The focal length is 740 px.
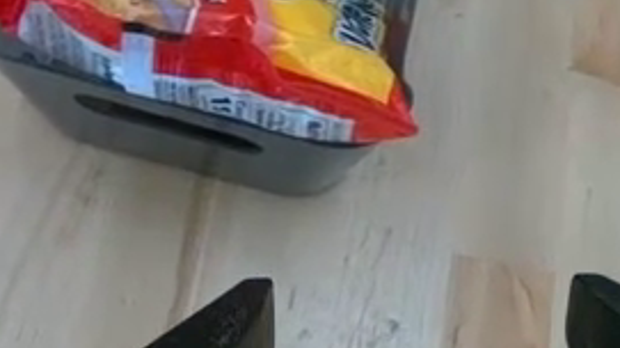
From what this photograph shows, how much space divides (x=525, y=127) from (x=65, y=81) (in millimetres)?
190

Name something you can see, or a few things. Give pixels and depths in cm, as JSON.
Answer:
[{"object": "noodle packet", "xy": [200, 28], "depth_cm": 18.9}]

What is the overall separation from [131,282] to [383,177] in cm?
10.5

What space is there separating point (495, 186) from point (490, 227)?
1.8 centimetres

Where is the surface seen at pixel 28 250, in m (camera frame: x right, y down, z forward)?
(-0.101, 0.028, 0.273)

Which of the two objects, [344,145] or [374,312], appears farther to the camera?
[374,312]

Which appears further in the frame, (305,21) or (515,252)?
(515,252)

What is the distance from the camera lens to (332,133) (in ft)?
0.66

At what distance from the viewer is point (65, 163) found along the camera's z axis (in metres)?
0.28

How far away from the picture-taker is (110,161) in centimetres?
28.6

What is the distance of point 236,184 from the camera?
0.29 meters

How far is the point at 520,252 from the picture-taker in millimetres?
296

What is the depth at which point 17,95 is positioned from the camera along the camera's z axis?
290mm

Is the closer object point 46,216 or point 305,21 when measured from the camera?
point 305,21

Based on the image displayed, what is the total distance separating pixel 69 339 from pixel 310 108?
134 mm

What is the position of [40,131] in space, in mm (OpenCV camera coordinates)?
(-102, -16, 287)

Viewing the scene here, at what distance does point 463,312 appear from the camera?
286 mm

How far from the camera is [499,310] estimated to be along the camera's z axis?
28.7 centimetres
